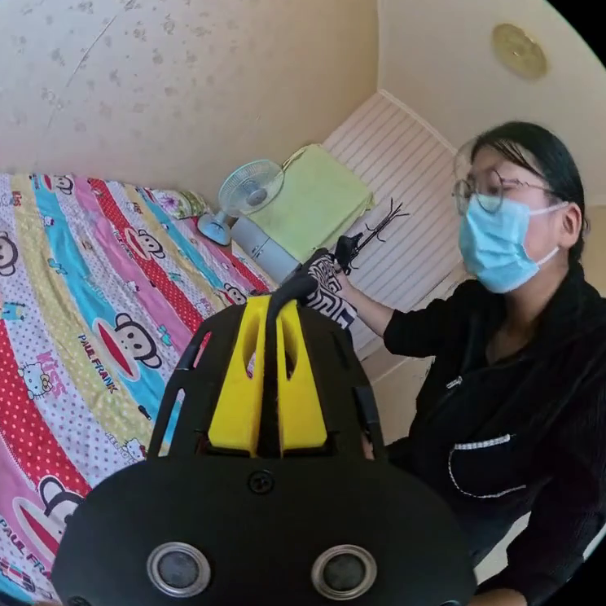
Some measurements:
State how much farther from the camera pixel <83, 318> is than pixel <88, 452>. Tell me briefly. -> Looks like 16.0 cm.
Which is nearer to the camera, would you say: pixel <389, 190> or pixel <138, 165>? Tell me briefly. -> Pixel <138, 165>, by the look of it.
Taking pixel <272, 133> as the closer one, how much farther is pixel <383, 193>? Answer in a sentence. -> It's 76.9 cm deeper.
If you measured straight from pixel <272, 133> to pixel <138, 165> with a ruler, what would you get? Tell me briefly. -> Estimated: 114.0 cm.
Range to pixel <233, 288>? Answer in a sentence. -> It's about 110.0 cm away.
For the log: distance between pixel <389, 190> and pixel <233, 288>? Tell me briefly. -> Around 217.5 cm, point to point.
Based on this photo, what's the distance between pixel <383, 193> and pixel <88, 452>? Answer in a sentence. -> The distance is about 290.2 cm.
